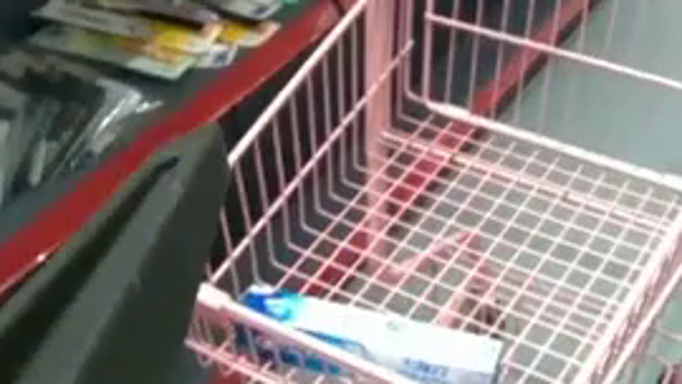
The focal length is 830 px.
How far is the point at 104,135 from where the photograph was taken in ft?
3.394

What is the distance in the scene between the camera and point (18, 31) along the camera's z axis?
1213mm

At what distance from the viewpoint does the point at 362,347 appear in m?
0.629

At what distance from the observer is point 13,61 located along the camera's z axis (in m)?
1.123

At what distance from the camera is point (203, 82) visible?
109.8 cm

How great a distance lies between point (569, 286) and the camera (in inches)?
53.96
